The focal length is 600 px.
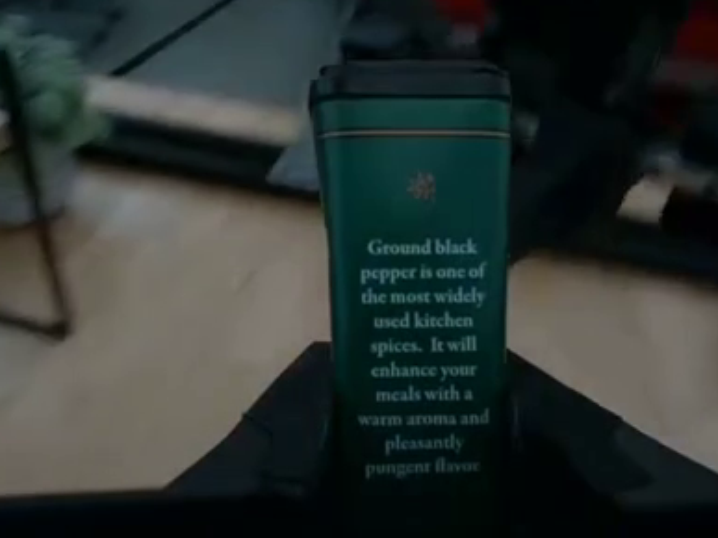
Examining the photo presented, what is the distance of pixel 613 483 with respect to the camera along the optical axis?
2.38 inches

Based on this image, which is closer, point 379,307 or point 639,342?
point 379,307

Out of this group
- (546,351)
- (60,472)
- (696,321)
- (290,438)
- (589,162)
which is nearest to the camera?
(290,438)

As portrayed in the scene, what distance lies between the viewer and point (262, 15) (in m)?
3.663

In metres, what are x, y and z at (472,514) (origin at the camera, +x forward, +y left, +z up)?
(0.086, -0.016, -0.035)

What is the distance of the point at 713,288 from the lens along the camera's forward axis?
0.502 meters

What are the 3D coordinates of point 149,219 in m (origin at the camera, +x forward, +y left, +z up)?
(0.495, 0.172, 0.040)

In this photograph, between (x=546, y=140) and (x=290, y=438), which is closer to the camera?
(x=290, y=438)

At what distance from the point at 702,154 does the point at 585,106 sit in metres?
0.043

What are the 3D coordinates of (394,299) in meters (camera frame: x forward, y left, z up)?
(0.085, -0.005, -0.004)

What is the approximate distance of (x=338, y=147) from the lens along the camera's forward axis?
0.276 feet

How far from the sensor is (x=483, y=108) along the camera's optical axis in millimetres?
83

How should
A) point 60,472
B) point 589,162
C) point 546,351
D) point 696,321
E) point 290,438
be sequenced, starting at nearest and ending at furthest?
point 290,438
point 589,162
point 60,472
point 546,351
point 696,321

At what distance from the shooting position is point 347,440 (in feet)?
0.272

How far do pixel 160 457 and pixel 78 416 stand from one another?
56mm

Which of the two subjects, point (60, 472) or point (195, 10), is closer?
point (60, 472)

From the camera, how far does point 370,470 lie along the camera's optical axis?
0.084 metres

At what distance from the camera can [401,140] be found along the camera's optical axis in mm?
84

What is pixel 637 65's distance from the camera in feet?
0.697

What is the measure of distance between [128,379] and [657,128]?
0.309m

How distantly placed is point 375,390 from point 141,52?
323.6cm

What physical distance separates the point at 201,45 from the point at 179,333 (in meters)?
3.087

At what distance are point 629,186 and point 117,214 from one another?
1.348ft
